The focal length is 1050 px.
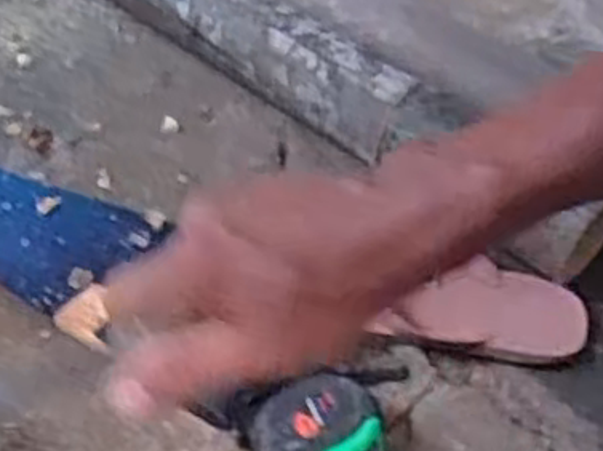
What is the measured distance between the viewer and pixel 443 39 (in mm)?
805

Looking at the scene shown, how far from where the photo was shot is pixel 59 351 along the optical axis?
67.3 cm

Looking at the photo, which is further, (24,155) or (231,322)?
(24,155)

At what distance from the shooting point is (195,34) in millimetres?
816

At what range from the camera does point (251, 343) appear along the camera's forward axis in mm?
402

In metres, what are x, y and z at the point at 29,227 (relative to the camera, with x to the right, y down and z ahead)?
(-0.189, 0.002, 0.728)

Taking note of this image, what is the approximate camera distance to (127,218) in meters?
0.729

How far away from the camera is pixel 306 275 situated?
395 millimetres

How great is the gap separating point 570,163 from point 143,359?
0.579ft

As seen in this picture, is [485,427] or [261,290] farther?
[485,427]

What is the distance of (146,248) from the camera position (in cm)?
71.6

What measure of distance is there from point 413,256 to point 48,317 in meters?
0.370

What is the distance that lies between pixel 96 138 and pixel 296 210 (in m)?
0.429

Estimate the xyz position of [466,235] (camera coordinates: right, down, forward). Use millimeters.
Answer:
(61, 4, 392)

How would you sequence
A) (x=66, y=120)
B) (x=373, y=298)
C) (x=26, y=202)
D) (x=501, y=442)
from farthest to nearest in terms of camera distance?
(x=66, y=120), (x=26, y=202), (x=501, y=442), (x=373, y=298)

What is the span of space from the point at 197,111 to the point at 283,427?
30.3cm

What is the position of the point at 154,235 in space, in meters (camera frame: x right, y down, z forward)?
(-0.101, 0.007, 0.724)

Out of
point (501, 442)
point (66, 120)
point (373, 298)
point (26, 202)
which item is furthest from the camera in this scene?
point (66, 120)

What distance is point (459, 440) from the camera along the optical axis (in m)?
0.658

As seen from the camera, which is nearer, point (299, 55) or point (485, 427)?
point (485, 427)

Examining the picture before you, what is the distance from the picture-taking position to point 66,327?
67.8 centimetres

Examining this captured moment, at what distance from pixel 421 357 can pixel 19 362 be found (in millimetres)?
261

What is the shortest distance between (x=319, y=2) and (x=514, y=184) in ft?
1.515
